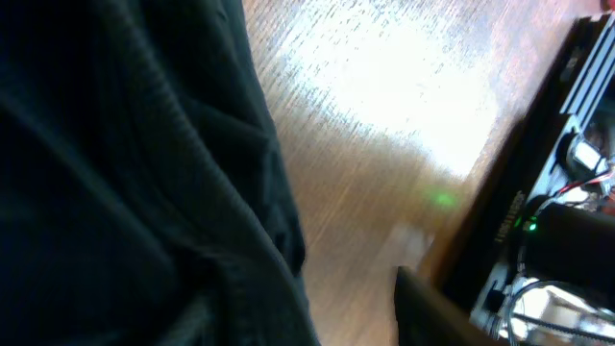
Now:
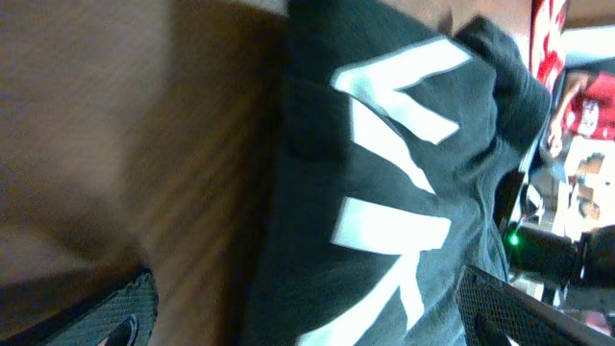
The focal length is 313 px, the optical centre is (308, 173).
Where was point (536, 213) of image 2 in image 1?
[593, 182]
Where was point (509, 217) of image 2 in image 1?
[527, 193]
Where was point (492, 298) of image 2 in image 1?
on the gripper
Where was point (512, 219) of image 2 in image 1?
[534, 195]
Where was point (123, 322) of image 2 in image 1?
on the gripper
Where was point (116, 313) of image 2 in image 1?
on the gripper
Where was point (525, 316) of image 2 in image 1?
on the gripper
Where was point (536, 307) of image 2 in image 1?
on the gripper
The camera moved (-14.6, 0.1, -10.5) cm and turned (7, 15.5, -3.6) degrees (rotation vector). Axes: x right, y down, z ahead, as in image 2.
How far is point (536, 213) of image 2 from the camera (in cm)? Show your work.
Match in image 1: (593, 182)
Lens distortion: small
Corrected for the turn = (593, 182) rotated by (-7, -15.5, 3.6) degrees = (467, 229)
Shift in x = 467 - 536 = -69 px
Pixels from centre = 467 - 308 = 159 px
Depth = (focal length × move right - pixels from centre × move ahead) / shift = (313 × (-14.6) - 159 × (-10.5)) / (-69) = (-4569.8 - (-1669.5)) / (-69) = -2900.3 / (-69) = 42.0 cm
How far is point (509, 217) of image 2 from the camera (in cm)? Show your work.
Match in image 1: (527, 193)
Lens distortion: small
Corrected for the turn = (527, 193) rotated by (-7, -15.5, 3.6) degrees = (419, 237)
Shift in x = 419 - 509 = -90 px
Pixels from centre = 419 - 308 = 111 px
Depth = (focal length × move right - pixels from centre × move ahead) / shift = (313 × (-14.6) - 111 × (-10.5)) / (-90) = (-4569.8 - (-1165.5)) / (-90) = -3404.3 / (-90) = 37.8 cm
